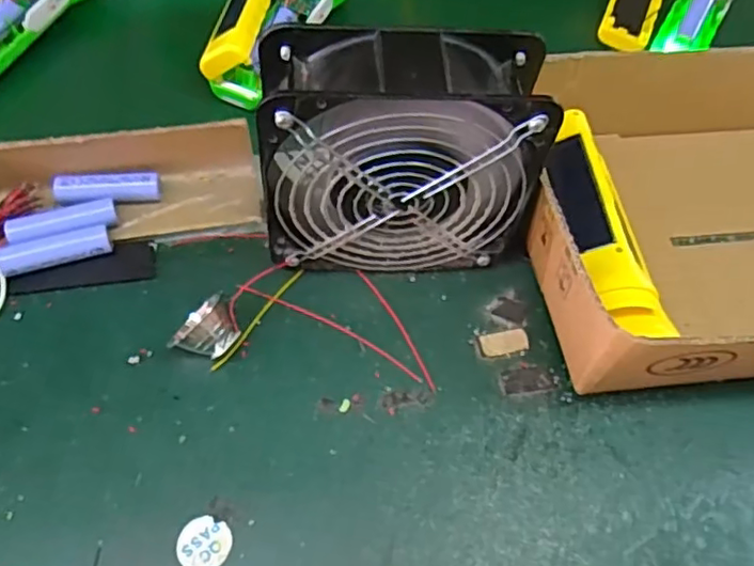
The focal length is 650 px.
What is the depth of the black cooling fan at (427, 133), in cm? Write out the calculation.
Edge pixels: (255, 120), (563, 120)
Actual span ≈ 17.8 cm
Span in pixels = 563 − 255 = 308 px
Distance from the camera = focal length × actual span ÷ span in pixels = 650 × 17.8 ÷ 308 = 37.6 cm
